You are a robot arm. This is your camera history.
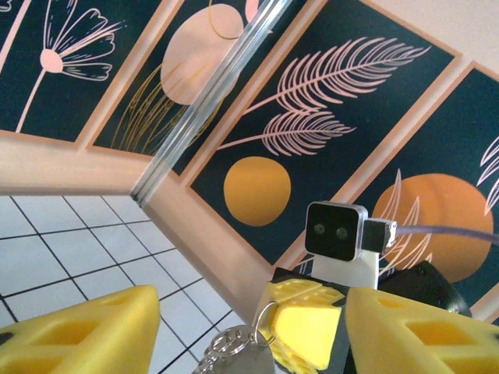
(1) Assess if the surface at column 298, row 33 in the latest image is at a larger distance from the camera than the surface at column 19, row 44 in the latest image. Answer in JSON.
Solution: {"result": true}
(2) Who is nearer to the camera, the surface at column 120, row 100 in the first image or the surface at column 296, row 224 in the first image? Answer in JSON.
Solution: {"result": "surface at column 120, row 100 in the first image"}
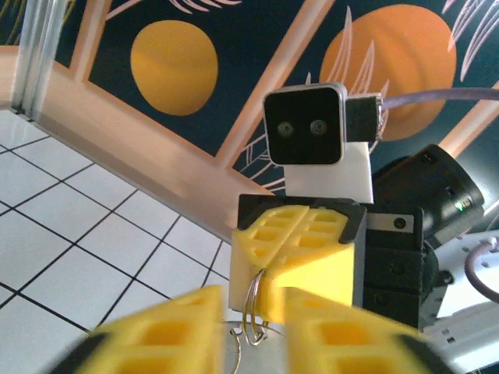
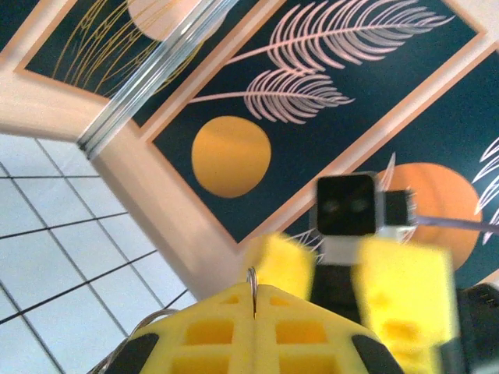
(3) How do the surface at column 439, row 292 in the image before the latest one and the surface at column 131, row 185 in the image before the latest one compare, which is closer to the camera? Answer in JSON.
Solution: {"result": "surface at column 439, row 292 in the image before the latest one"}
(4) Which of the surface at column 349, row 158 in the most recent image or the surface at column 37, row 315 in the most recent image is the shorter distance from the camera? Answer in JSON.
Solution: {"result": "surface at column 37, row 315 in the most recent image"}
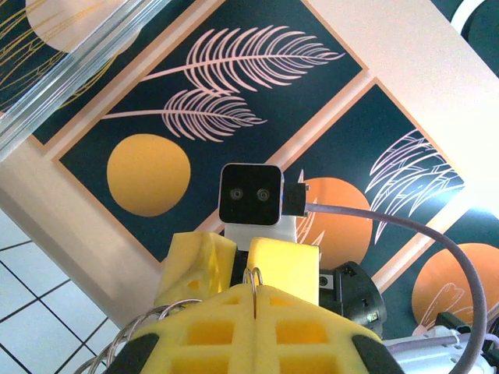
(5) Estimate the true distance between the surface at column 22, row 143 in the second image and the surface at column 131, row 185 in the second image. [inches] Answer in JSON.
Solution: {"result_in": 7.9}
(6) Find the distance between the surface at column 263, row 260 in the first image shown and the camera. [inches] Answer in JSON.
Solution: {"result_in": 30.4}
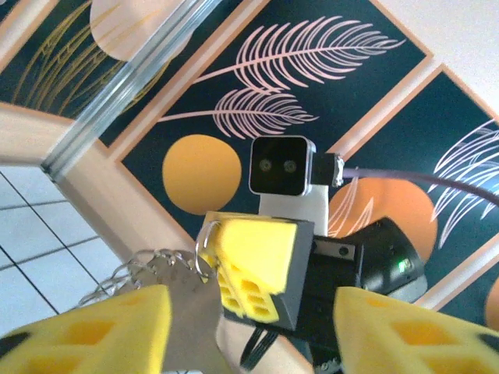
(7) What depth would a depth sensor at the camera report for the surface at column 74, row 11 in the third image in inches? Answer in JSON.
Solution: {"result_in": 18.4}
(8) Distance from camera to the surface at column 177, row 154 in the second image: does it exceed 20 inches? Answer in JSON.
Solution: {"result": true}
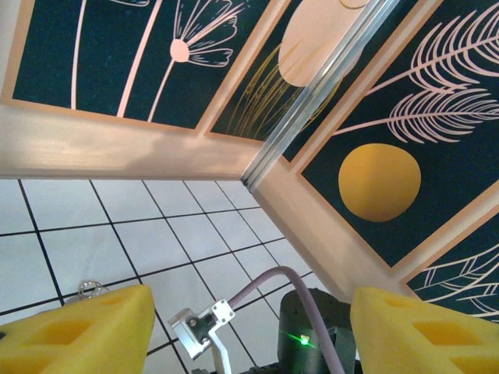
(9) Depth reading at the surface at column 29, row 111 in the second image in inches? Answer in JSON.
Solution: {"result_in": 25.9}
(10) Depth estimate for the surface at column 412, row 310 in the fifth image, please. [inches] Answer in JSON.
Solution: {"result_in": 2.9}
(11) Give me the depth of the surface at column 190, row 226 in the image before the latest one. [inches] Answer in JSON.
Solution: {"result_in": 27.2}
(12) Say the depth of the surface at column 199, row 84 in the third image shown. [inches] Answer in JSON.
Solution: {"result_in": 26.7}
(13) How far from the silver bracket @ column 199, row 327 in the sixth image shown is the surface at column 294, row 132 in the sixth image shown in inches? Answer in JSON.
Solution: {"result_in": 24.3}
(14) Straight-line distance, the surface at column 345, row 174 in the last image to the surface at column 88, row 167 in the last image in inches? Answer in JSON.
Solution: {"result_in": 21.6}
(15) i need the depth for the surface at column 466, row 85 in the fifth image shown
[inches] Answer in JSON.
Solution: {"result_in": 23.5}
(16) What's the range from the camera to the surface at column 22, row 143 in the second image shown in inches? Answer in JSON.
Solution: {"result_in": 21.7}
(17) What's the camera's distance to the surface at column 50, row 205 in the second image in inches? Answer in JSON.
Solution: {"result_in": 18.8}
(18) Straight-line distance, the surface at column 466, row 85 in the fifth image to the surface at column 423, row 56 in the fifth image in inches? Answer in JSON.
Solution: {"result_in": 3.9}
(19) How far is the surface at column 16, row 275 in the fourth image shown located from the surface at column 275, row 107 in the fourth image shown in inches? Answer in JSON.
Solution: {"result_in": 21.9}
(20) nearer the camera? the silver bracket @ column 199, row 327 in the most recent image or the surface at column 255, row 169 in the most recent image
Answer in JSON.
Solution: {"result": "silver bracket @ column 199, row 327 in the most recent image"}
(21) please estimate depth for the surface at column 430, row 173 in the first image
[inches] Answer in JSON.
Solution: {"result_in": 25.4}
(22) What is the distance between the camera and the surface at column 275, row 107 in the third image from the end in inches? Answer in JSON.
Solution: {"result_in": 26.2}
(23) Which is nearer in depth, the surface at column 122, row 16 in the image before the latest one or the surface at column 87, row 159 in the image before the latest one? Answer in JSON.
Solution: {"result": "surface at column 122, row 16 in the image before the latest one"}
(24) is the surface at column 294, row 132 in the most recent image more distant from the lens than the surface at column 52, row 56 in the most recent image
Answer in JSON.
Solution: {"result": true}
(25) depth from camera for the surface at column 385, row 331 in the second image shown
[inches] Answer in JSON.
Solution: {"result_in": 2.8}
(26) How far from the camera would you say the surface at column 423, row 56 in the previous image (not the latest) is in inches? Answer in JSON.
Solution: {"result_in": 23.8}
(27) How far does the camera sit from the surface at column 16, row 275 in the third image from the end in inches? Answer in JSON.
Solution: {"result_in": 18.8}
